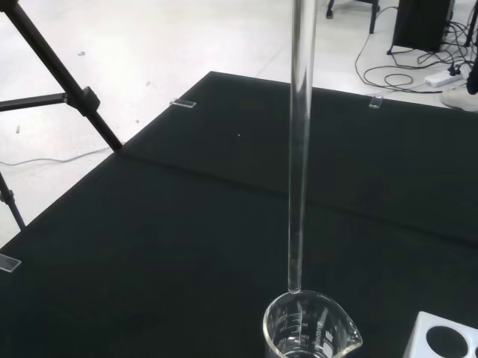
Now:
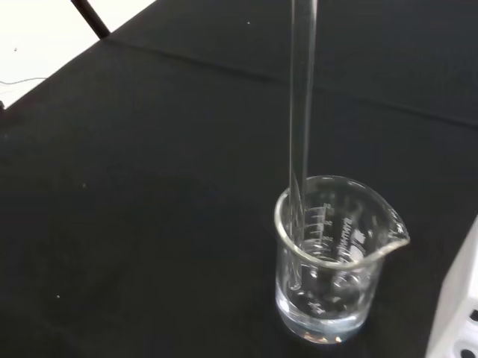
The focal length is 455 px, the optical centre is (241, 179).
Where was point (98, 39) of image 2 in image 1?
[112, 152]
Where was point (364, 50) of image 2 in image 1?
[335, 162]
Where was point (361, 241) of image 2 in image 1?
[330, 339]
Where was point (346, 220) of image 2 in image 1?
[318, 323]
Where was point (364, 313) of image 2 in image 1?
out of view
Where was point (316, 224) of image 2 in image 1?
[295, 326]
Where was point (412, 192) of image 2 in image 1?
[374, 291]
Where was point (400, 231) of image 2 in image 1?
[356, 336]
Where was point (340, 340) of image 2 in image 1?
out of view
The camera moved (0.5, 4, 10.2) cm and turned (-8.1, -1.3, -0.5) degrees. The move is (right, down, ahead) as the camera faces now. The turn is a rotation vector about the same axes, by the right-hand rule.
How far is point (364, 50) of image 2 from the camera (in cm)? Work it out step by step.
Match in image 1: (335, 162)
Lens distortion: small
Corrected for the turn = (335, 162) rotated by (8.1, 1.3, 0.5) degrees = (348, 97)
Disparity in y = 97 - 50 = 47 px
Pixels from centre = 97 - 179 = -82 px
Depth = (focal length * move down - pixels from centre * move ahead) / disparity = (455 * 4 - (-82) * 10.2) / 47 = (1820 - (-836.4)) / 47 = 2656.4 / 47 = 56.5 cm
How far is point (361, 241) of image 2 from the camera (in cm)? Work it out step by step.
Match in image 1: (330, 339)
Lens distortion: small
Corrected for the turn = (330, 339) rotated by (8.1, 1.3, 0.5) degrees = (336, 271)
Disparity in y = 271 - 241 = 30 px
Pixels from centre = 271 - 179 = 92 px
Depth = (focal length * move down - pixels from centre * move ahead) / disparity = (455 * 4 - 92 * 10.2) / 30 = (1820 - 938.4) / 30 = 881.6 / 30 = 29.4 cm
